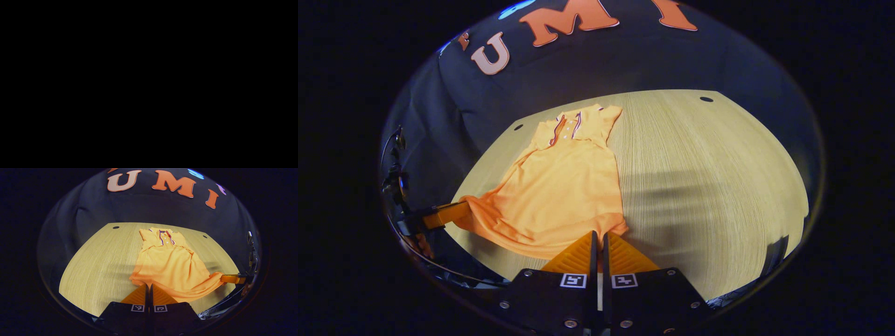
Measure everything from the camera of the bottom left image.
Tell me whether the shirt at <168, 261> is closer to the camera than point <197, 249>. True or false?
True

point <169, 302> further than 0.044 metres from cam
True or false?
True

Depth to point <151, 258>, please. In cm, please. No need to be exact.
30

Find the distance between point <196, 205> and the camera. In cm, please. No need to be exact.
44

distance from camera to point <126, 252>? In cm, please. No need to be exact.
33

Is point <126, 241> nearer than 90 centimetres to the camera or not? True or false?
True

